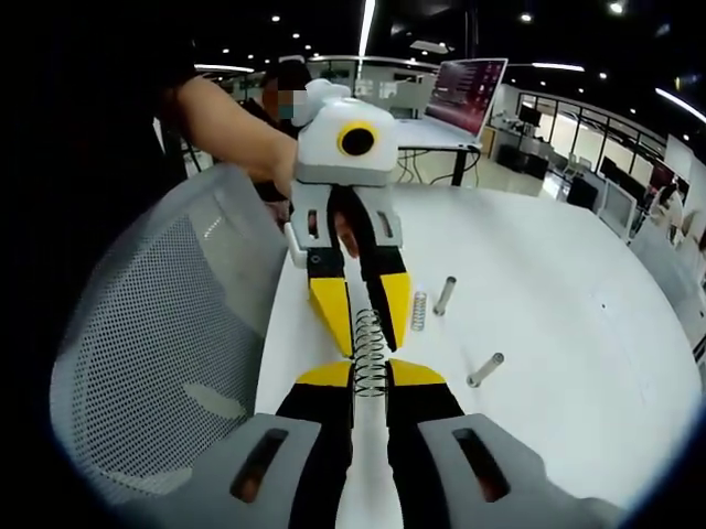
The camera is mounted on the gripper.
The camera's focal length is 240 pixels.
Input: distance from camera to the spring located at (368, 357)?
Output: 13 cm.
